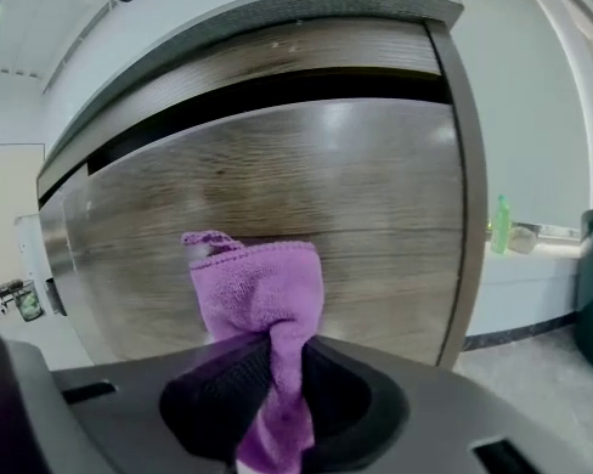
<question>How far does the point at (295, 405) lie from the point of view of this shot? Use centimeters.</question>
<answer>8.8</answer>
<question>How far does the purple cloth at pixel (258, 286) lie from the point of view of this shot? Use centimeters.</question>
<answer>9.9</answer>
